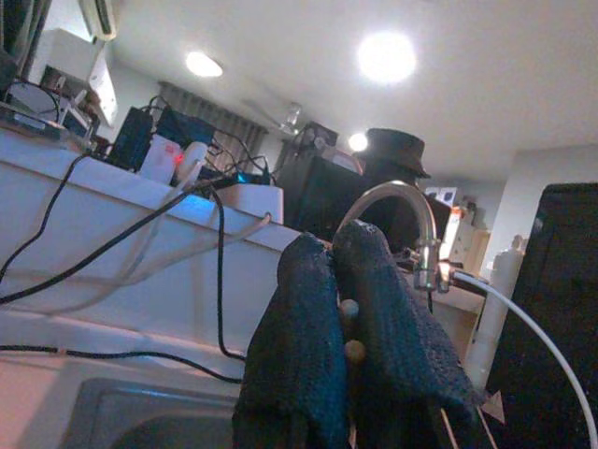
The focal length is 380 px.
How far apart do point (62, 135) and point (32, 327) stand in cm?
22.9

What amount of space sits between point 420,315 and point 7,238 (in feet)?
1.620

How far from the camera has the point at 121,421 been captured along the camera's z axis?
379mm

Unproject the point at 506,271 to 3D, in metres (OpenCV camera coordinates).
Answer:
(0.314, 0.065, 0.575)

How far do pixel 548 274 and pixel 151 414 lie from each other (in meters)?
0.547

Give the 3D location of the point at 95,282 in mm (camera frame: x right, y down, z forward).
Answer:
(-254, 66, 466)

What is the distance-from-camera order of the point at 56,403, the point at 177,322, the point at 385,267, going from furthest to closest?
the point at 177,322
the point at 56,403
the point at 385,267

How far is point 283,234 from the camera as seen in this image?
0.547 metres

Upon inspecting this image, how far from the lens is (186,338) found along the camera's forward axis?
1.737 feet

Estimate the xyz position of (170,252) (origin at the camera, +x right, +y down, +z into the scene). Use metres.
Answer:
(-0.172, 0.030, 0.497)

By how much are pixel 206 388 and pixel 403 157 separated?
537 millimetres

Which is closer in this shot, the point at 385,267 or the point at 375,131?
the point at 385,267

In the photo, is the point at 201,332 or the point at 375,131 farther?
the point at 375,131

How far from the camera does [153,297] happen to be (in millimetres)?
502

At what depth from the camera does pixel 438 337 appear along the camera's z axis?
0.065 metres

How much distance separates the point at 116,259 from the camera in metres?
0.469

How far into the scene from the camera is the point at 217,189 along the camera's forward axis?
531 mm

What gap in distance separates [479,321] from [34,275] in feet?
2.093

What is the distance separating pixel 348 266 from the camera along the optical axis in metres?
0.088

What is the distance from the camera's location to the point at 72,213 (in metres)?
0.443

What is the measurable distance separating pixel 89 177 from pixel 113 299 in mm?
157

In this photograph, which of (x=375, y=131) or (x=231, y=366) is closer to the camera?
(x=231, y=366)

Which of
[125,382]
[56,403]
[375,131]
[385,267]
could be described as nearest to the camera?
[385,267]
